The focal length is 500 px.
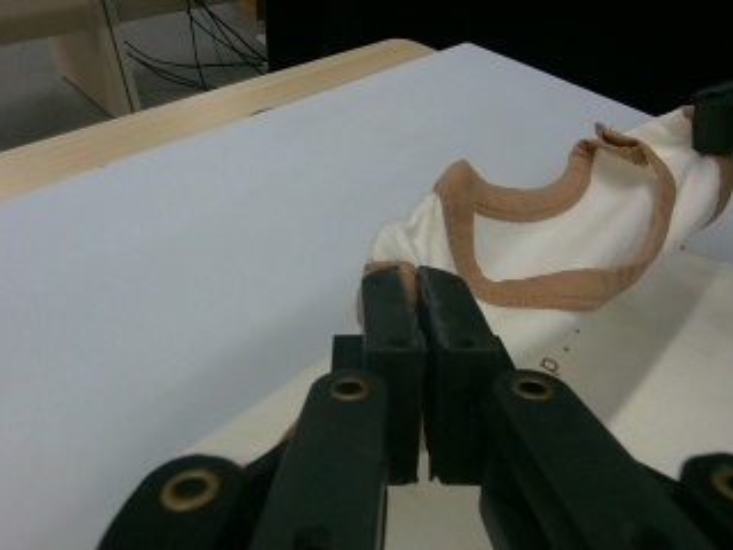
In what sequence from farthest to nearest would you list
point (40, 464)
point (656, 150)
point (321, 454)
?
1. point (656, 150)
2. point (40, 464)
3. point (321, 454)

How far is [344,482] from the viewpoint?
0.178 feet

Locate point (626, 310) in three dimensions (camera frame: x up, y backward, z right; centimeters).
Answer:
(-1.9, -26.5, 13.9)

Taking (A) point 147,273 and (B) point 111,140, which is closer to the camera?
(A) point 147,273

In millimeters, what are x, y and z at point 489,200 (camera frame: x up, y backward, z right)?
(25, -166, 41)

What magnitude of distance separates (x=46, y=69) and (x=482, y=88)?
6.957 ft

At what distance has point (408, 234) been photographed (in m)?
0.148

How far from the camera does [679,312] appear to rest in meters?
0.267

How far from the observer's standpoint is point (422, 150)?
1.235 feet

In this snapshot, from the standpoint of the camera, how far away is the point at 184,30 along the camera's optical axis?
2208 millimetres

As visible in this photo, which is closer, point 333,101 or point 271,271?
point 271,271

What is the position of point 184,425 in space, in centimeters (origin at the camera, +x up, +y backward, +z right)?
(-6.2, -20.5, -7.5)

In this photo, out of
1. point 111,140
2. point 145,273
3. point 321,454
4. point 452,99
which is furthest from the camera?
point 452,99

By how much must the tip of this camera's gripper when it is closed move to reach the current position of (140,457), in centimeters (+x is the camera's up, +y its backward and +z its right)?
(-6.4, -8.1, -9.9)

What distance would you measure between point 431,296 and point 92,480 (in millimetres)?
165

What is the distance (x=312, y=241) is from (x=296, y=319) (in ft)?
0.199

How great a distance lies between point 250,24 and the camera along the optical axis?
2292 mm

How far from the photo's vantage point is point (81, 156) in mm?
377

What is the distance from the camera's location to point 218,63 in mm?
1982

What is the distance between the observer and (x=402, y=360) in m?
0.079

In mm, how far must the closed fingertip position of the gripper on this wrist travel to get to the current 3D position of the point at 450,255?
47

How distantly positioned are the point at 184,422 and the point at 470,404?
164 mm

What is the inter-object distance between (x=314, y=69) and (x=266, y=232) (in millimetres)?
295

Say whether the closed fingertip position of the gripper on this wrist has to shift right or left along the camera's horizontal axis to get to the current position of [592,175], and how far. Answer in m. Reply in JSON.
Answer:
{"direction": "right", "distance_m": 0.081}

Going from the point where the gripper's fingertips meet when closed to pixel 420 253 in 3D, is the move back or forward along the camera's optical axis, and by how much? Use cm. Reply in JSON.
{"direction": "forward", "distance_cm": 3.0}

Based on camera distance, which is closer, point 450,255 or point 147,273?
point 450,255

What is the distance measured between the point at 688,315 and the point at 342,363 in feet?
0.827
